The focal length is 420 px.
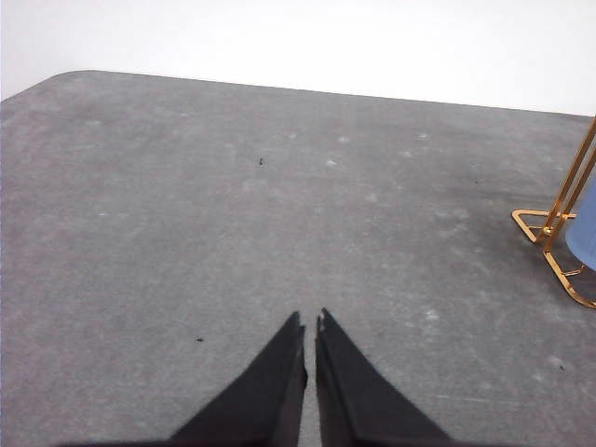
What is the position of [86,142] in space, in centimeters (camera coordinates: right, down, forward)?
(-24.3, -8.8, 46.3)

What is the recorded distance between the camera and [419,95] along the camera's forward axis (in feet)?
2.28

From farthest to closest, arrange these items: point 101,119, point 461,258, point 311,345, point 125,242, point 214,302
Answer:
point 101,119 → point 461,258 → point 125,242 → point 214,302 → point 311,345

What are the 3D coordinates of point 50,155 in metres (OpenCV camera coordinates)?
(-0.261, -0.067, 0.428)

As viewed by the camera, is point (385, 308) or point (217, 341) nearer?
point (217, 341)

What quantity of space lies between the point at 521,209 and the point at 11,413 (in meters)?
0.43

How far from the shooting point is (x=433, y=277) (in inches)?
12.61

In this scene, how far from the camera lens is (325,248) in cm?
33.8

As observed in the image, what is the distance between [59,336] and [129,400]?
65mm

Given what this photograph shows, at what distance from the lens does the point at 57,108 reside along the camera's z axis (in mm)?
537

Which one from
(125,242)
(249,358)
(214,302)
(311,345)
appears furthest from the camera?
(125,242)

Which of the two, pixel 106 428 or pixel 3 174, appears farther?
pixel 3 174

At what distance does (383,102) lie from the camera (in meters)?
0.68

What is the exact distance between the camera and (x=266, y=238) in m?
0.34

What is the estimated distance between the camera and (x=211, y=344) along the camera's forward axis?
25.0 centimetres

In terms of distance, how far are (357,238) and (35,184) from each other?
289mm

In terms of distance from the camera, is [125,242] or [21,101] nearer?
[125,242]

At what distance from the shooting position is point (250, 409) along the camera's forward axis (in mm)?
77

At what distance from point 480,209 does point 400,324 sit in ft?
0.63

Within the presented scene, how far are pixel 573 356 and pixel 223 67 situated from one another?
61.4 cm

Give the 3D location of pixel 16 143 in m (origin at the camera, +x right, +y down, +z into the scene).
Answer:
(-0.307, -0.083, 0.444)

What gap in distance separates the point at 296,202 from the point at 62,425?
24.7 cm

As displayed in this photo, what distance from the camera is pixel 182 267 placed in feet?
1.00
